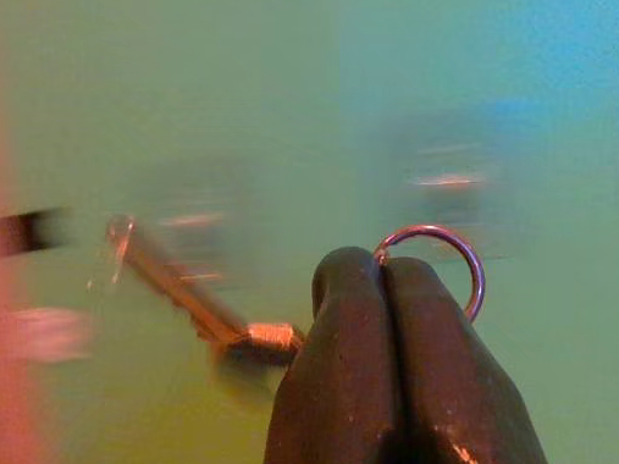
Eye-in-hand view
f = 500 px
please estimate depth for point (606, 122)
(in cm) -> 15.4 cm
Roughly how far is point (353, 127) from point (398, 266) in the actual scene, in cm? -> 9.6 cm
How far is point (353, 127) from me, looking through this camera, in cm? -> 17.5 cm
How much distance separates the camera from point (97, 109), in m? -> 0.197 m
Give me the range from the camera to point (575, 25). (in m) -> 0.153 m
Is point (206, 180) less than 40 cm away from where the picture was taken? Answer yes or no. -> yes
